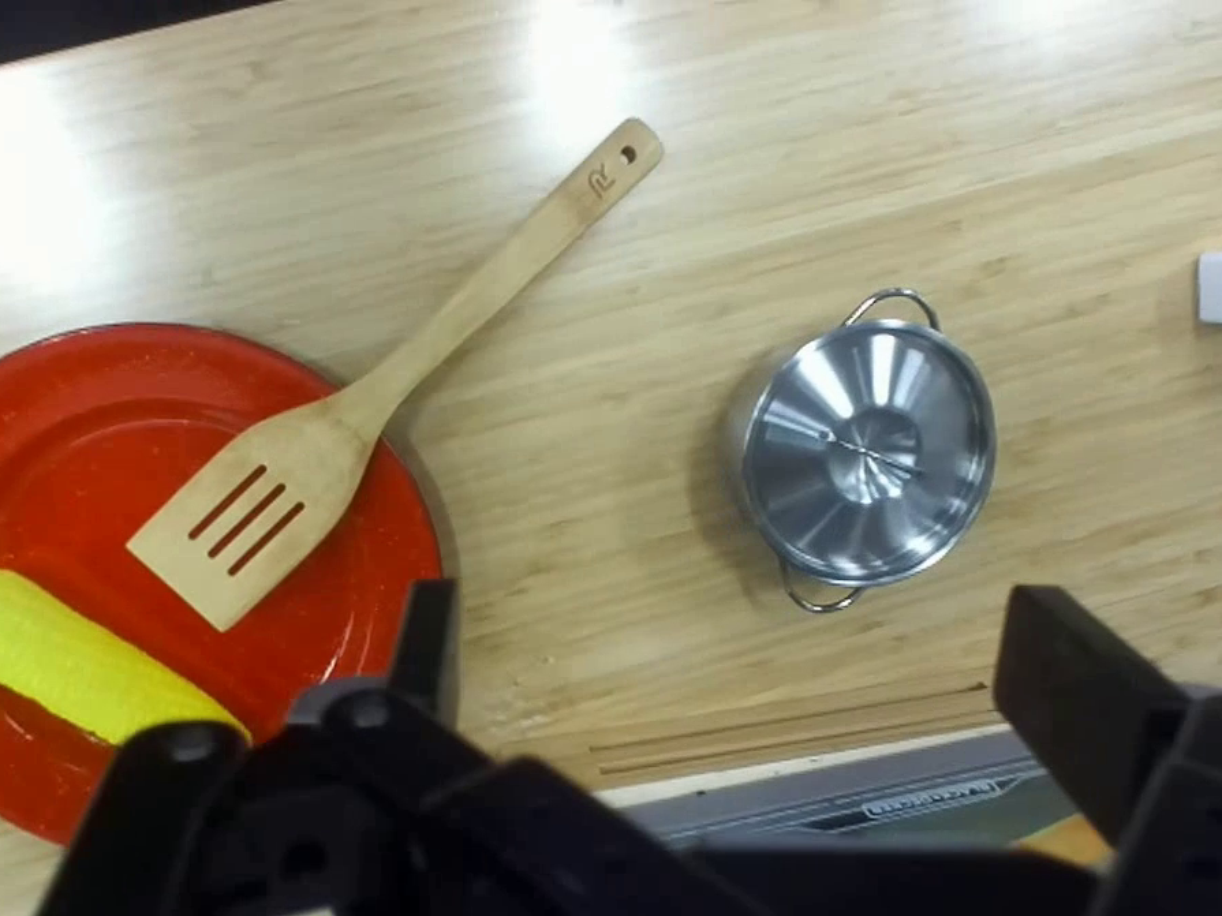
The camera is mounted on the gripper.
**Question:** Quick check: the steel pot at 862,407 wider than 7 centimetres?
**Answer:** Yes

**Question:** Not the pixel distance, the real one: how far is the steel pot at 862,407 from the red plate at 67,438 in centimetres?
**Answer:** 35.5

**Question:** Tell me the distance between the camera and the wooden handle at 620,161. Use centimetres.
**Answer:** 45.4

